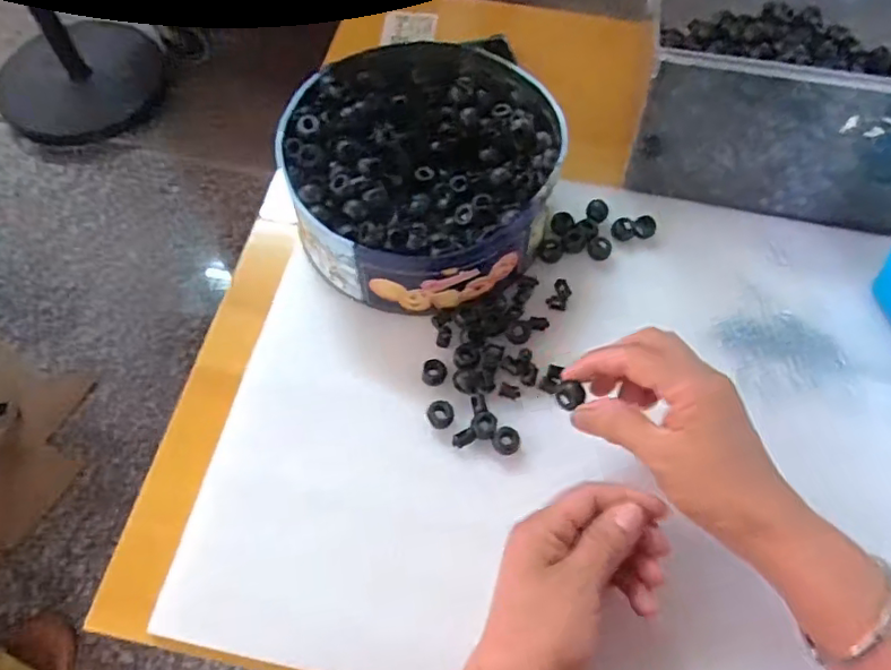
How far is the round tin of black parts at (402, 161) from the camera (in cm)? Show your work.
Edge pixels: (274, 150), (567, 150)
True size ≈ 20.9 cm
Apparent size = 567 - 274 = 293 px
Focal length ≈ 650 px
Distance = focal length × true size / apparent size = 650 × 20.9 / 293 = 46.4 cm
